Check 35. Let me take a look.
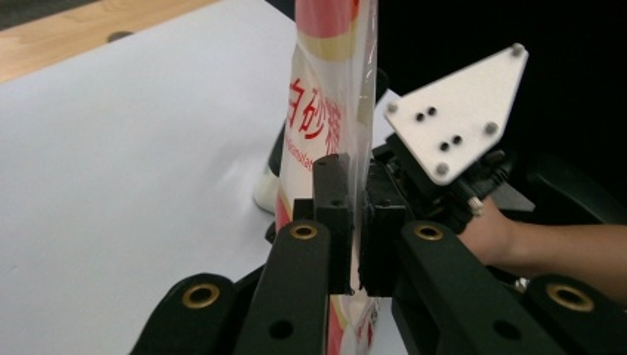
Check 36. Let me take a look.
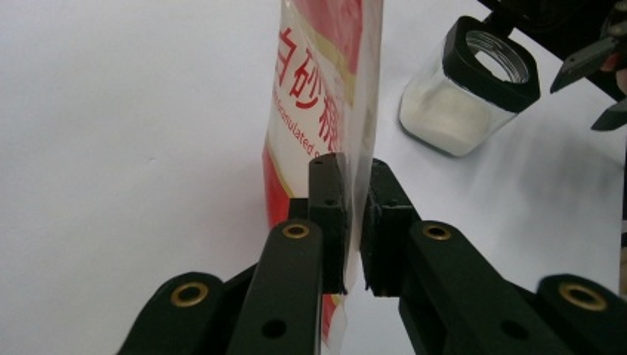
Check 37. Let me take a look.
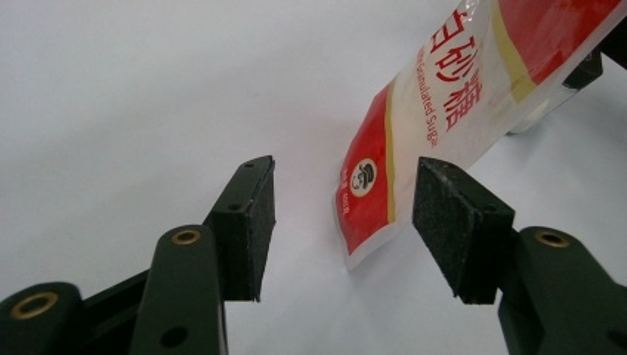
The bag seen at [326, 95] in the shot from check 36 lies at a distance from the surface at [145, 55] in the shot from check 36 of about 0.183 m.
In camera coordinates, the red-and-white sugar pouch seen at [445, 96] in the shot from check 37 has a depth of 0.147 m.
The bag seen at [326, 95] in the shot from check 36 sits 0.121 m from the camera.
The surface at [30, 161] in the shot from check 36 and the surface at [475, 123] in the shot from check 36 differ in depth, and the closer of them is the surface at [30, 161] in the shot from check 36.
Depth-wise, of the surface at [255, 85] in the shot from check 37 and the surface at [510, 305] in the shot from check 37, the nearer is the surface at [510, 305] in the shot from check 37.
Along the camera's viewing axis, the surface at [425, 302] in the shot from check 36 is 0.072 m out.
